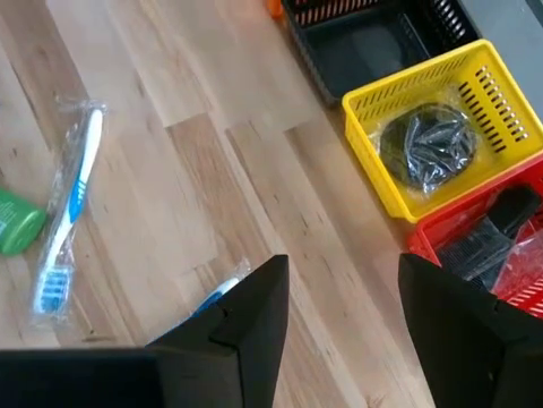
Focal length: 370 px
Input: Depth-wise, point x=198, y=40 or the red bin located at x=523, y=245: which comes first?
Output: the red bin located at x=523, y=245
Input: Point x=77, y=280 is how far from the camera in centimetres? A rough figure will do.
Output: roughly 29 cm
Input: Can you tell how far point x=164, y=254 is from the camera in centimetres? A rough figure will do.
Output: roughly 30 cm
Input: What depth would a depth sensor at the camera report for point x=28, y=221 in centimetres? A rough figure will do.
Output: roughly 28 cm
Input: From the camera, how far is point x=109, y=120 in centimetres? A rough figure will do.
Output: roughly 32 cm
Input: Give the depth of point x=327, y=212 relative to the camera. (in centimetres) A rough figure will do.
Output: roughly 32 cm
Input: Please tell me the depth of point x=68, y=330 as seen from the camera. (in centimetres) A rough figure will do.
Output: roughly 28 cm
